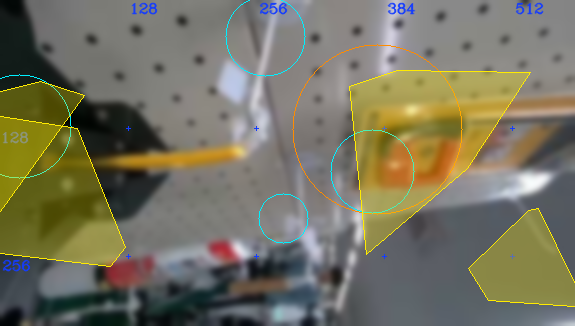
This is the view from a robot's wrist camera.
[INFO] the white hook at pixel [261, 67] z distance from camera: 14.3 cm
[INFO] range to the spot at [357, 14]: 19.2 cm
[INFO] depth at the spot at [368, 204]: 44.1 cm
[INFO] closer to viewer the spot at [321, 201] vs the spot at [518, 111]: the spot at [518, 111]
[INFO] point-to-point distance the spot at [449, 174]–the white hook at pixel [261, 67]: 24.6 cm
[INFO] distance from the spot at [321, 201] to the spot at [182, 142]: 21.5 cm
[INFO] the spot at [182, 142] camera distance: 27.0 cm
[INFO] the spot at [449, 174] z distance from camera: 30.1 cm
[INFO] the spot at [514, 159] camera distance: 31.3 cm
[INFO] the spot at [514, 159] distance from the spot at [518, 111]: 8.1 cm
